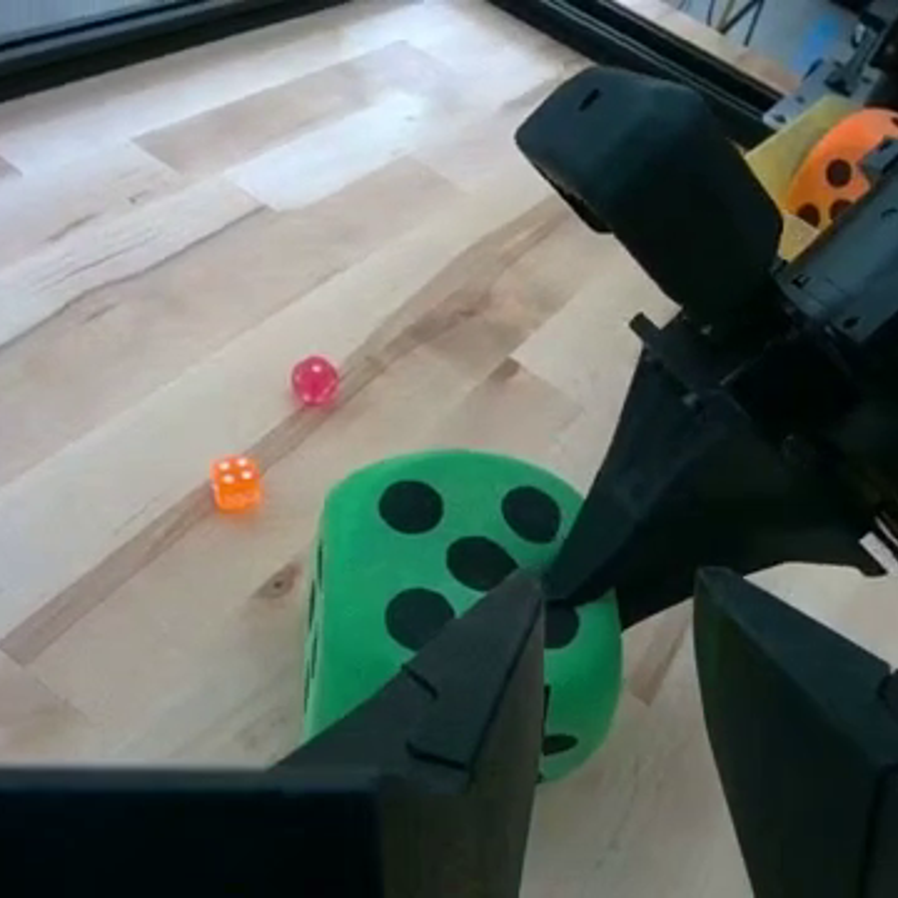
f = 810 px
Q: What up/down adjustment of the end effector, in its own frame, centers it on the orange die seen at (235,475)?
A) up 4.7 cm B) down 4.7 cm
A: B)
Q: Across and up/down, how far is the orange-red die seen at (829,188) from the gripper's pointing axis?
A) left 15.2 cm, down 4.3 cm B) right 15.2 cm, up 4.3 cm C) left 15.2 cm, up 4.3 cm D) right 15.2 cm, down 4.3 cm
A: B)
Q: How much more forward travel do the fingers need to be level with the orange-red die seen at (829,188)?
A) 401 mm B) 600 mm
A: A)
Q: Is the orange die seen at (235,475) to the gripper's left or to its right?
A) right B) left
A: B)
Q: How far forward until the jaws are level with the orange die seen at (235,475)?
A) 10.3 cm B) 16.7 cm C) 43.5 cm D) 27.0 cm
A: B)
